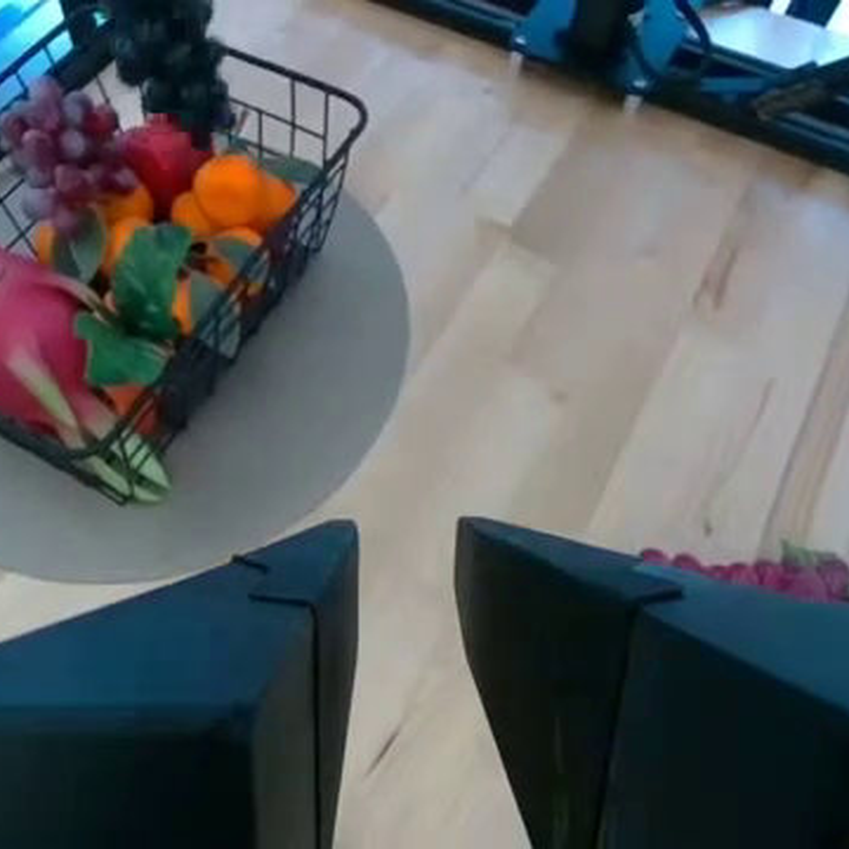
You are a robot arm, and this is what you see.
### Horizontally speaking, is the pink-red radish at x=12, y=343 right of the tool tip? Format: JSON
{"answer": false}

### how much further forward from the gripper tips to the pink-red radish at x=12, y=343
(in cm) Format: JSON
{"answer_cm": 31.9}

